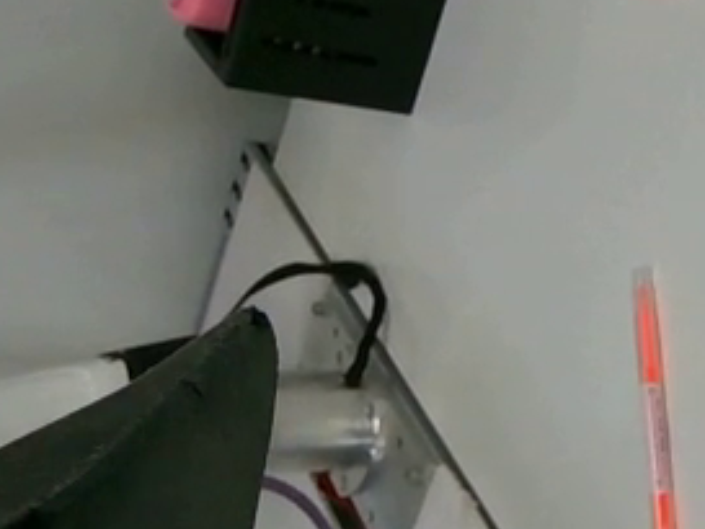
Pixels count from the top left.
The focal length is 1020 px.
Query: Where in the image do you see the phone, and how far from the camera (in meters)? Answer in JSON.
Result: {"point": null, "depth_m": null}
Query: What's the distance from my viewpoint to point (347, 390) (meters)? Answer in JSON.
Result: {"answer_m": 0.678}
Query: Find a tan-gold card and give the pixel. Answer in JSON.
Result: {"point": null}
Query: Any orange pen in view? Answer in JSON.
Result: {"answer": true}
